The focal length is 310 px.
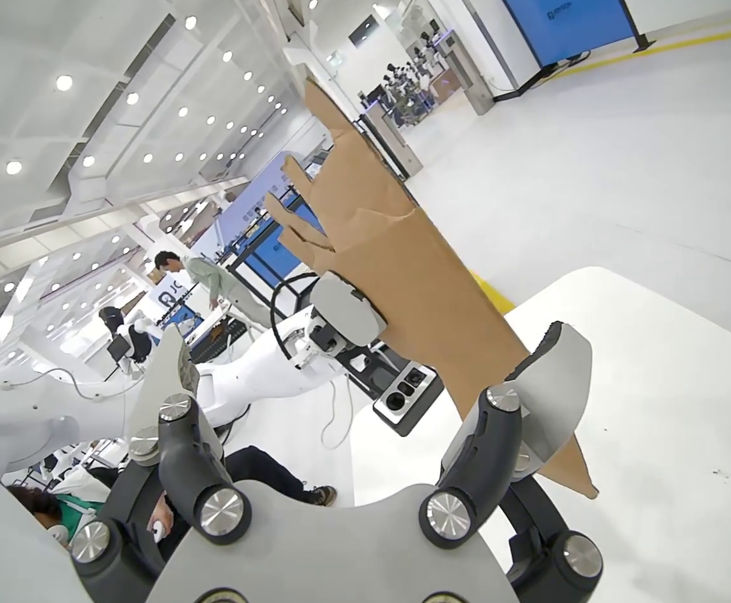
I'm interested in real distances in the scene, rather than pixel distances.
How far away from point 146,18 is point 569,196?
15.088 ft

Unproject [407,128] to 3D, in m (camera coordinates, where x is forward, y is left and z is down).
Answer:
(5.338, -0.691, -3.080)

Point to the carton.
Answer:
(405, 276)

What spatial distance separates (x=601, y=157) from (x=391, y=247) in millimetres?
2363

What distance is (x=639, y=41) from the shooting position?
235.3cm

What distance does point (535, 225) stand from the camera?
1.846m

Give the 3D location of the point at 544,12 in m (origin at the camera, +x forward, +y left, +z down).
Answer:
(2.945, -1.870, -3.011)

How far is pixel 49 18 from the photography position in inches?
86.90

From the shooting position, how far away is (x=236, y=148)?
5488mm

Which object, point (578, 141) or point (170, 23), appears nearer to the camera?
point (578, 141)

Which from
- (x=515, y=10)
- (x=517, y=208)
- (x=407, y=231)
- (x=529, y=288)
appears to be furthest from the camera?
(x=515, y=10)

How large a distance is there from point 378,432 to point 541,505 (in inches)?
23.84

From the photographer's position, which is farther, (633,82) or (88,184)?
(88,184)

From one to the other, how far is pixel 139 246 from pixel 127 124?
6.345 feet

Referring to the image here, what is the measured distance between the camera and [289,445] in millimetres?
1992

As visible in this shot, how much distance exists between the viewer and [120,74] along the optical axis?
127.06 inches

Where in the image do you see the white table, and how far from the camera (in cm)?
(662, 371), 37.8 cm

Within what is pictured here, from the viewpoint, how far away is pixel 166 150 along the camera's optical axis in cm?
467.1

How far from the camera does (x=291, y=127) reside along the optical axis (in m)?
5.503
